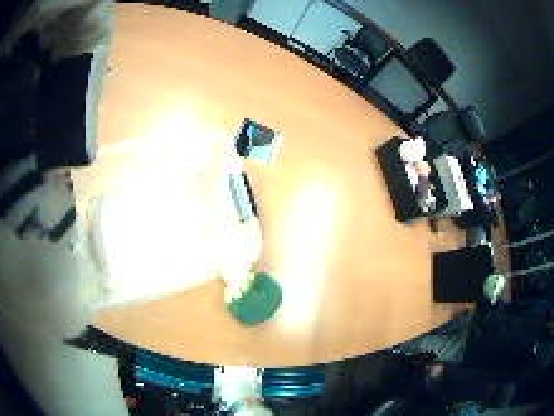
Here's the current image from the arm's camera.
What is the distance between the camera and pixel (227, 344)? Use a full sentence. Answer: The range from the camera to pixel (227, 344) is 0.432 m.
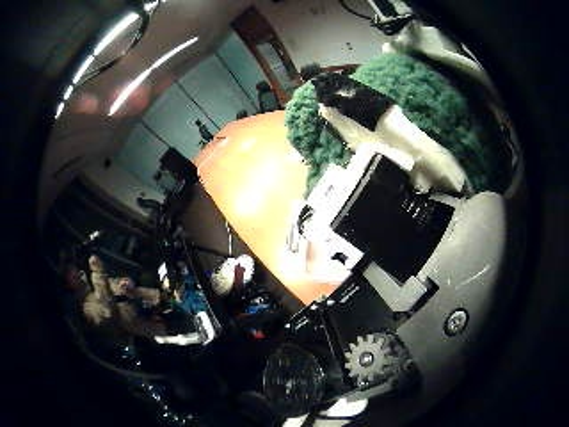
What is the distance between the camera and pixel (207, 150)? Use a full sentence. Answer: The range from the camera to pixel (207, 150) is 2.138 m.
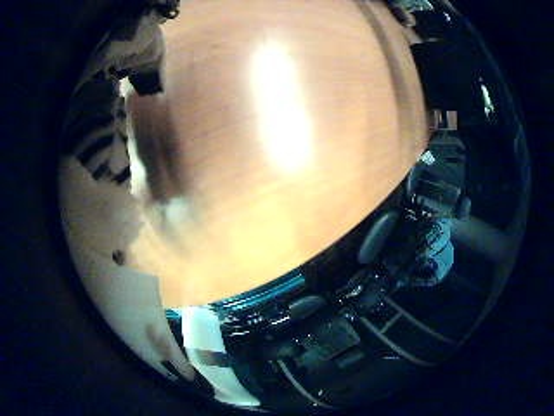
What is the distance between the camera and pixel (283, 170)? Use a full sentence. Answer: The range from the camera to pixel (283, 170) is 0.137 m.
